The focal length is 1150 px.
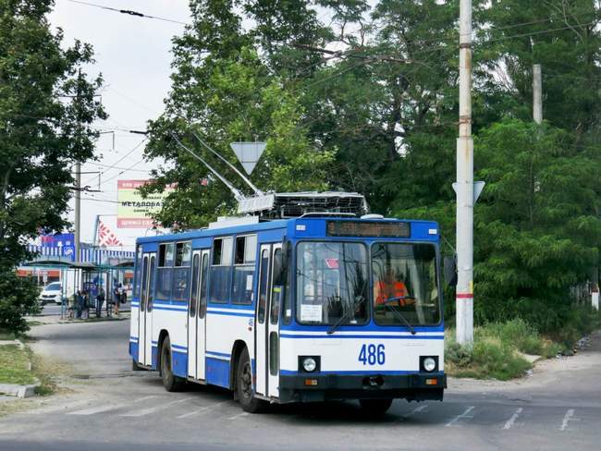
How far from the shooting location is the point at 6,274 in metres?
35.1

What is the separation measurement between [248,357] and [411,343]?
2505 mm

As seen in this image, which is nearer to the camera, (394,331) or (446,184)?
(394,331)

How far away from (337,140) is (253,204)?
24107mm

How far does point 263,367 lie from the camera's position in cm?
1497

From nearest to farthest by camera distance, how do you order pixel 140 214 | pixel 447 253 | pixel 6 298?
pixel 447 253
pixel 6 298
pixel 140 214

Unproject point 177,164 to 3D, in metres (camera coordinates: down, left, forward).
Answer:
(-2.31, 4.64, 43.16)

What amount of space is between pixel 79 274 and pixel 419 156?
75.4 ft

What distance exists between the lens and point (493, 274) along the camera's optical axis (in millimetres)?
28562

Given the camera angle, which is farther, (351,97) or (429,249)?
(351,97)

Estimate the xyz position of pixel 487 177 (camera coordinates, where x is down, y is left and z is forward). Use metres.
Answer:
(-1.26, -4.96, 30.38)

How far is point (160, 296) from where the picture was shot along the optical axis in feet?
66.8

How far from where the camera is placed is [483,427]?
14.2 m

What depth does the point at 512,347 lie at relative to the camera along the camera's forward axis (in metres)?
24.6

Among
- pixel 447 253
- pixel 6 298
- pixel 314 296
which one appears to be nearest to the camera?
pixel 314 296

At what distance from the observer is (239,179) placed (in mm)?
36875

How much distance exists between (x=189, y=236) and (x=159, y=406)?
3.43 metres

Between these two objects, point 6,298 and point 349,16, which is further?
point 349,16

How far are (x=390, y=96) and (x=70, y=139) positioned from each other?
1132cm

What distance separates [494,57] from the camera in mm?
39469

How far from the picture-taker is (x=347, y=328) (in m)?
14.2

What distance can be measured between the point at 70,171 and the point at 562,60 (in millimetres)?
18605

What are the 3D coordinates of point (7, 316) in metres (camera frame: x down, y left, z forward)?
(2.75, 8.84, 34.66)
